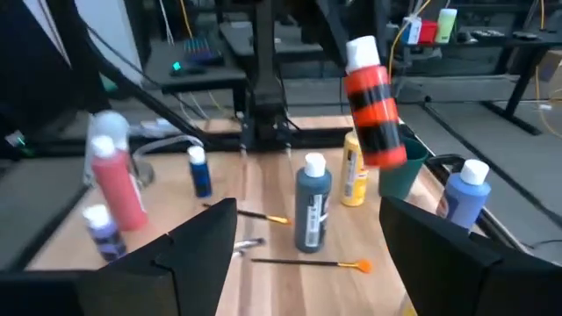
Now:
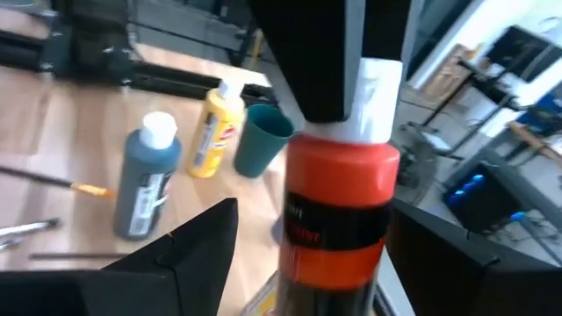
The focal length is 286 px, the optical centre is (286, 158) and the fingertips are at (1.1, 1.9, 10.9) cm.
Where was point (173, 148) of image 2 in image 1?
[326, 176]
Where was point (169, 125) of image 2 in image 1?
[320, 159]
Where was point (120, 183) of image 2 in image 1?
[295, 211]
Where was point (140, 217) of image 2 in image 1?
[311, 231]
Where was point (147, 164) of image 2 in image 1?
[310, 188]
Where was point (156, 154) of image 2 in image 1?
[316, 180]
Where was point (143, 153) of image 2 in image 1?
[307, 181]
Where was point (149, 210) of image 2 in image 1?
[317, 225]
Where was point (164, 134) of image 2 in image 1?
[319, 166]
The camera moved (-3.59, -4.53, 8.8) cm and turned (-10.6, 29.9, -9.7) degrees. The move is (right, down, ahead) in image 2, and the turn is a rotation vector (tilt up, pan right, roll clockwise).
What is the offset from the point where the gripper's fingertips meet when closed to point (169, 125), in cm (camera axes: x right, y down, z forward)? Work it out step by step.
In image 1: (320, 159)
Lens distortion: small
Corrected for the turn = (320, 159) rotated by (10.6, -29.9, 9.7) degrees = (168, 95)
Parallax in y = 95 − 125 = -30 px
Pixels from centre = 95 − 158 = -63 px
Depth = (focal length × move down − pixels from centre × move ahead) / parallax = (286 × (-4.53) − (-63) × 8.8) / (-30) = (-1295.58 − (-554.4)) / (-30) = -741.18 / (-30) = 24.7 cm
Right of the camera = (x − centre x) × depth / focal length = (169 − 286) × 24.7 / 286 = -10.1 cm
Down from the camera = (y − centre y) × depth / focal length = (125 − 158) × 24.7 / 286 = -2.9 cm
Offset = (right, down, depth) − fingertips = (-10.1, -2.9, 24.7) − (1.1, 1.9, 10.9) = (-11.2, -4.8, 13.8) cm
Is that point where the fingertips would close? no
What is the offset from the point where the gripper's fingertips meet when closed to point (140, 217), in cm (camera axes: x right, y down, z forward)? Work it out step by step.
In image 1: (311, 231)
Lens distortion: small
Corrected for the turn = (311, 231) rotated by (10.6, -29.9, 9.7) degrees = (146, 170)
Parallax in y = 170 − 217 = -47 px
Pixels from centre = 170 − 158 = 12 px
Depth = (focal length × move down − pixels from centre × move ahead) / parallax = (286 × (-4.53) − 12 × 8.8) / (-47) = (-1295.58 − 105.6) / (-47) = -1401.18 / (-47) = 29.8 cm
Right of the camera ≈ -15.5 cm
Down from the camera ≈ 6.3 cm
Offset = (right, down, depth) − fingertips = (-15.5, 6.3, 29.8) − (1.1, 1.9, 10.9) = (-16.6, 4.4, 18.9) cm
Is that point where the fingertips would close? no
